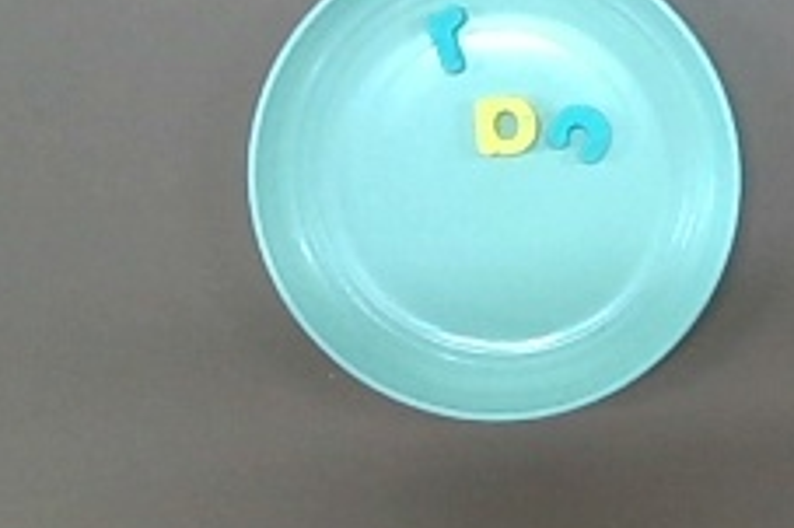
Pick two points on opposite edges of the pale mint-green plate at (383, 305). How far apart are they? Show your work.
Physical size ≈ 19.9 cm
Edge pixels: (250, 178), (743, 178)
Size in pixels = 743 − 250 = 493 px
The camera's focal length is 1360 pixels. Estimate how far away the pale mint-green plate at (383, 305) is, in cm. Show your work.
Depth = focal length × physical size ÷ size in pixels = 1360 × 19.9 ÷ 493 = 54.9 cm
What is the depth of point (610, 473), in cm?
58.5
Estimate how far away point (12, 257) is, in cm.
58.0
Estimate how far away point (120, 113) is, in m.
0.571
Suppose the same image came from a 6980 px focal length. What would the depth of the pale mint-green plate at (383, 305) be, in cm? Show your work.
Depth = focal length × physical size ÷ size in pixels = 6980 × 19.9 ÷ 493 = 281.7 cm
